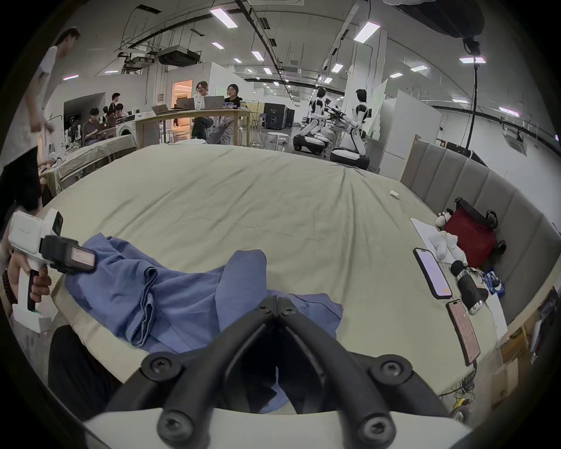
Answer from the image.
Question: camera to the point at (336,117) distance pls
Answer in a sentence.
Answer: The range from the camera to the point at (336,117) is 2.600 metres.

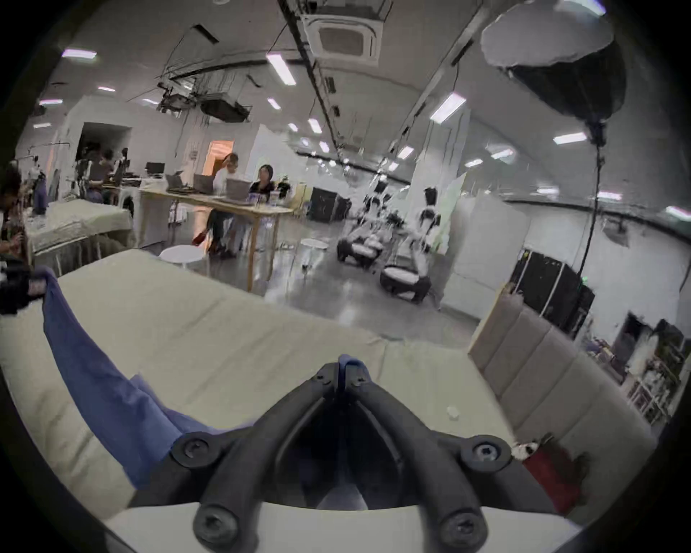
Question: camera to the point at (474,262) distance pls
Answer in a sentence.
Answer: The range from the camera to the point at (474,262) is 2.506 metres.

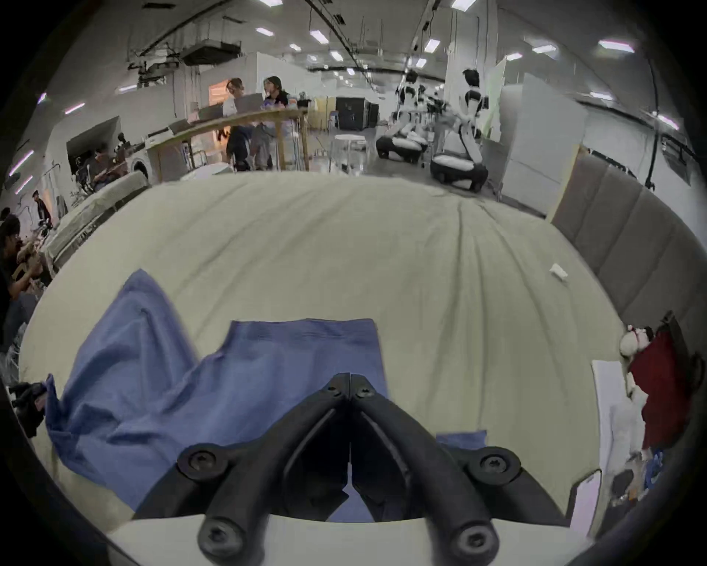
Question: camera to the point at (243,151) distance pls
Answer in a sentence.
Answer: The range from the camera to the point at (243,151) is 1.840 metres.

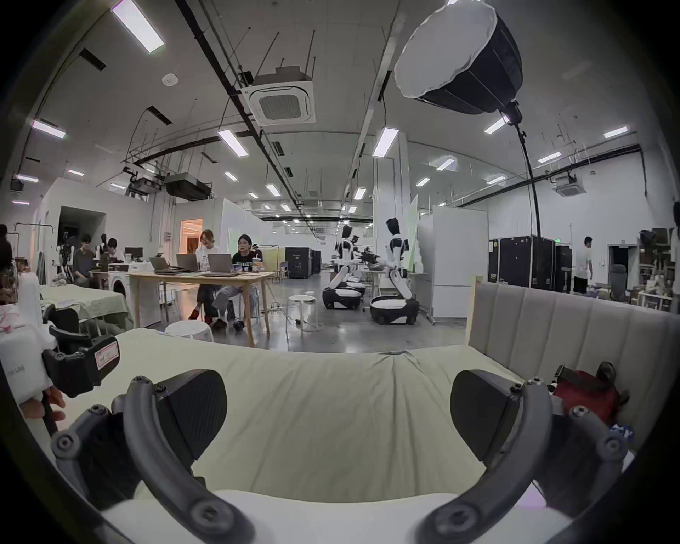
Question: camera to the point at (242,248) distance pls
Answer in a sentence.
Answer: The range from the camera to the point at (242,248) is 2.411 metres.

